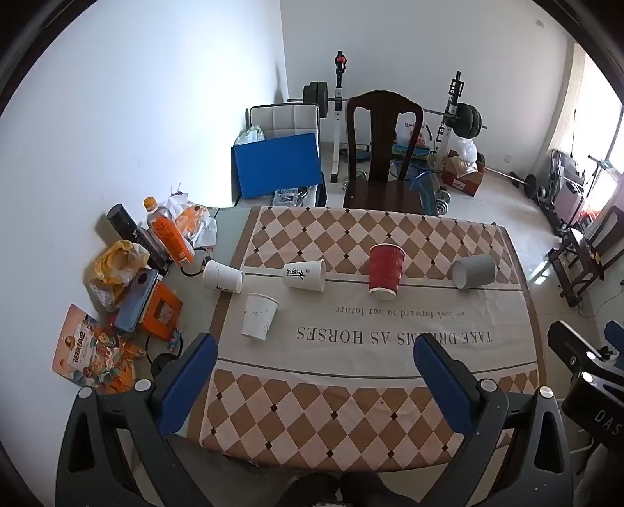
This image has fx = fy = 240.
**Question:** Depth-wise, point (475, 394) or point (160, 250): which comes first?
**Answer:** Point (475, 394)

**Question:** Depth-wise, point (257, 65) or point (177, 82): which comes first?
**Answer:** Point (177, 82)

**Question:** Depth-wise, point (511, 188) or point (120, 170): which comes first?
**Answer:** Point (120, 170)

